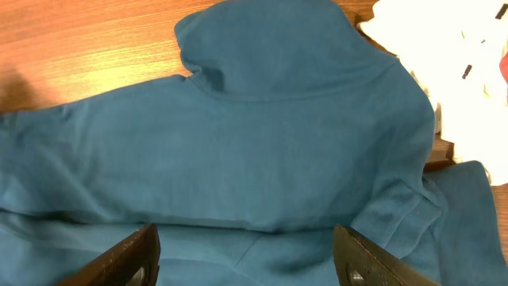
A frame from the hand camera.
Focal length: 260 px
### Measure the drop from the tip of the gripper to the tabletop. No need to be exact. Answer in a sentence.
I'd estimate 8 in.

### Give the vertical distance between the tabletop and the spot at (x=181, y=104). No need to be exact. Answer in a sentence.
It's 0 in up.

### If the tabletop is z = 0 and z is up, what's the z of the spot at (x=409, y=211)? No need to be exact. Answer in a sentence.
It's 2 in up.

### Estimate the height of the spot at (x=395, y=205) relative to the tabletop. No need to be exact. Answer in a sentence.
It's 2 in up.

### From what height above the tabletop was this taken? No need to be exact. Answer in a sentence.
The camera is at 12 in.

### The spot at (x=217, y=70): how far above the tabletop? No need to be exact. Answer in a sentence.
Its height is 0 in.

